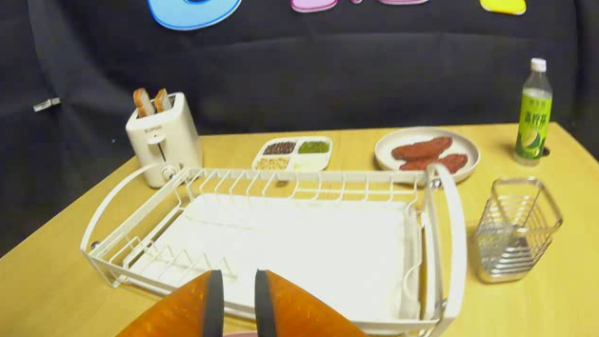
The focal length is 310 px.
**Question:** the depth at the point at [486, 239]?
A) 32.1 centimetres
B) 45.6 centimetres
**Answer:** A

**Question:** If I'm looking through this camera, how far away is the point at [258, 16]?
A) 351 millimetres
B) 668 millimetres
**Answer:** B

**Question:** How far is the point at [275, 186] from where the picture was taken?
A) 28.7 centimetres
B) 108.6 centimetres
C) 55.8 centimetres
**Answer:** C

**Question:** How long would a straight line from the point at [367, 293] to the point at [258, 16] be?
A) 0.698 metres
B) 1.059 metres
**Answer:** A

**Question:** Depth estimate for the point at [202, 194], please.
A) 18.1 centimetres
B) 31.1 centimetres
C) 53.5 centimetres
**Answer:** C

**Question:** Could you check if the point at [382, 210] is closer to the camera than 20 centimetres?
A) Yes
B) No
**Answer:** B

